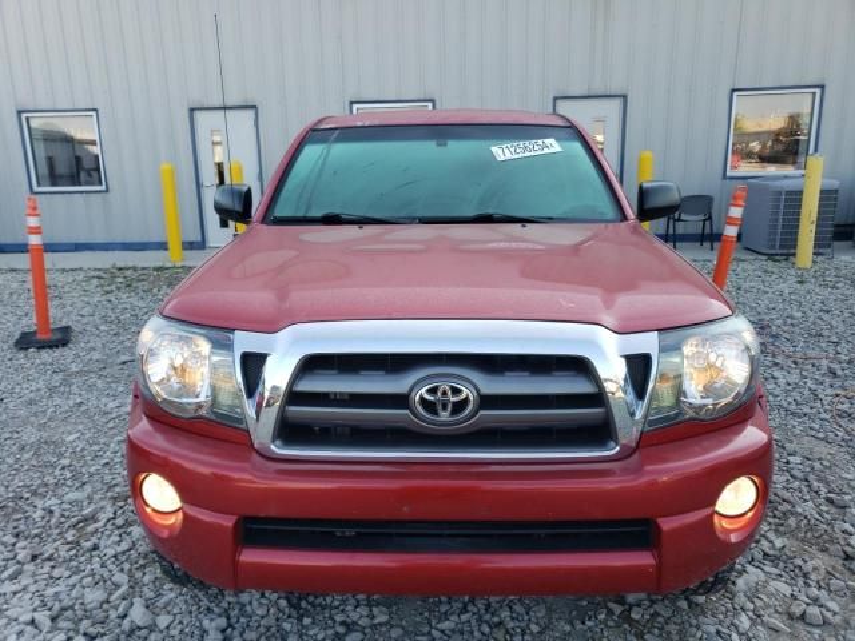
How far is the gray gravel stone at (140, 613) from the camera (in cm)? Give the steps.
Edges: (133, 599), (149, 626)
True size ≈ 10.9 cm
Size in pixels = √((149 - 133)² + (626 - 599)²) = 31 px
Focal length ≈ 640 px
Depth = focal length · true size / size in pixels = 640 · 10.9 / 31 = 225.0 cm
